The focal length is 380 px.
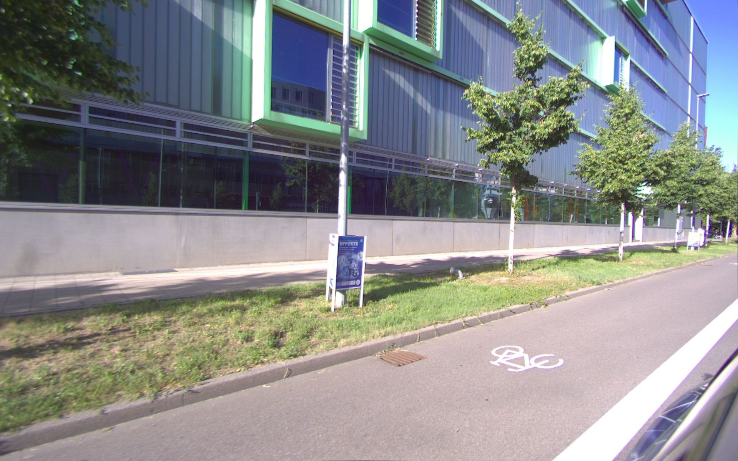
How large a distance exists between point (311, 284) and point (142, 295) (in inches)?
119

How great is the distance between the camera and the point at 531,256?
50.4ft

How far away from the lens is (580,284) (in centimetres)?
938

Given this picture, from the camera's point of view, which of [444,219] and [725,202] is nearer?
[444,219]

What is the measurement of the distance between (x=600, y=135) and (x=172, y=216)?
57.2 ft

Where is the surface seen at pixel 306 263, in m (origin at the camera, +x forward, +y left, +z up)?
(10.88, 1.64, -1.03)

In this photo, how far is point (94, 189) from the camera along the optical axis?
27.8 feet

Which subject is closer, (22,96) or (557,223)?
(22,96)

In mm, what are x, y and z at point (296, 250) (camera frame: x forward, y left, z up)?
(11719, 2059, -714)

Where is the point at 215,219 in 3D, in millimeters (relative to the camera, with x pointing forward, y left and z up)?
(10103, 3939, 163)

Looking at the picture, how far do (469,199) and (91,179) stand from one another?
20497 millimetres

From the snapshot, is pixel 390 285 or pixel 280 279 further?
pixel 280 279

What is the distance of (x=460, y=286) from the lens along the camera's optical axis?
8.60 meters

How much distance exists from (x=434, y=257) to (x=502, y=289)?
5627 mm

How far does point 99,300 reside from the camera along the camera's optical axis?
6.02 metres

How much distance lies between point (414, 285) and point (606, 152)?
46.1 feet

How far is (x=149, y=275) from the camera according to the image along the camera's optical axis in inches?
322

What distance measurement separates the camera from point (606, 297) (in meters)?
8.23

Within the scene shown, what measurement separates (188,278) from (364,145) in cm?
754

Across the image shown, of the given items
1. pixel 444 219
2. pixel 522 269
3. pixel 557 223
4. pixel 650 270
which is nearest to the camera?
pixel 522 269

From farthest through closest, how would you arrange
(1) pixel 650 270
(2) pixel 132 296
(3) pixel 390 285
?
(1) pixel 650 270 > (3) pixel 390 285 > (2) pixel 132 296

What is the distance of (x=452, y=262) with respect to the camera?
12291mm

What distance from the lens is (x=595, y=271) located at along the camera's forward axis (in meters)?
11.7
